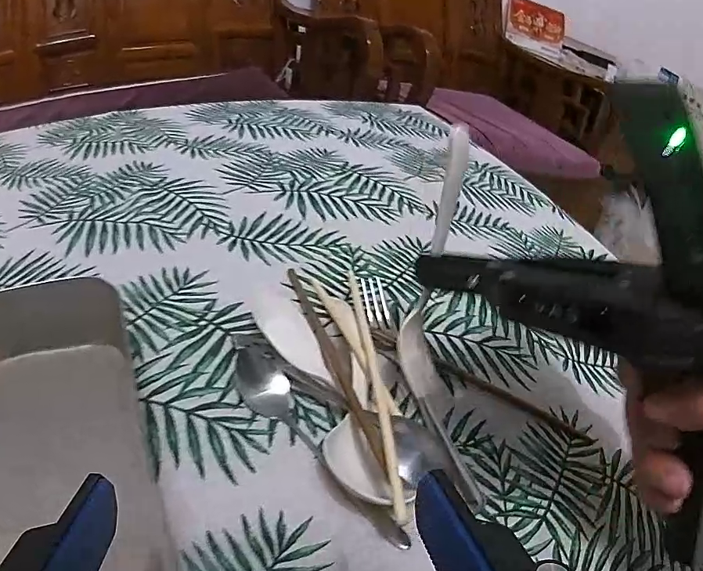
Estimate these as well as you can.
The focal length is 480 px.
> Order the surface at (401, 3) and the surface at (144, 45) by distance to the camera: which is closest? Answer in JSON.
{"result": "surface at (144, 45)"}
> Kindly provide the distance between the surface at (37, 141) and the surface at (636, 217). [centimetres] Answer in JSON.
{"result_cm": 192.7}
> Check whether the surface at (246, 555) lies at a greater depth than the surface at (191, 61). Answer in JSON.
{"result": false}
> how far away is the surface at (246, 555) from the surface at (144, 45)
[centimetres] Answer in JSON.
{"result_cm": 128.8}
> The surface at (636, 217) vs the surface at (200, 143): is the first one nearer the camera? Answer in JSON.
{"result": false}
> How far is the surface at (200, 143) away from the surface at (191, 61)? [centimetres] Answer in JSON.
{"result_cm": 80.0}
